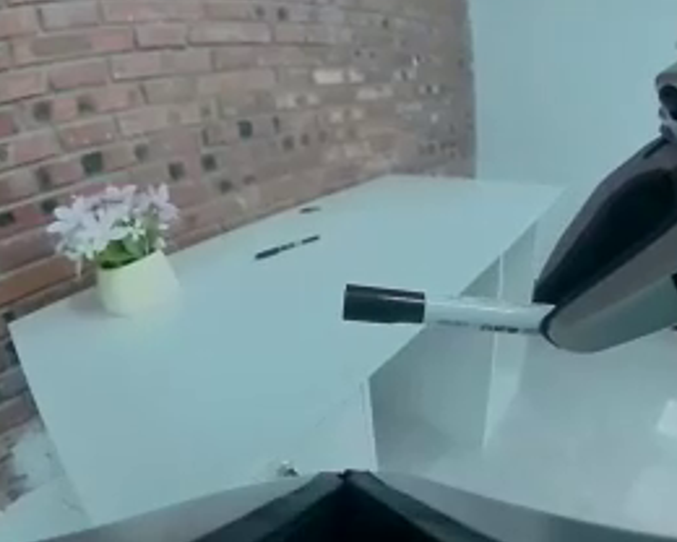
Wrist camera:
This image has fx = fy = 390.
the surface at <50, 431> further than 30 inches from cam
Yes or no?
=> No.
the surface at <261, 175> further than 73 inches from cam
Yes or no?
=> No.
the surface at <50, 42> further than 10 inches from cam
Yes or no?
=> Yes.
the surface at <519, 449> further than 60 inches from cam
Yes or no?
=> No.
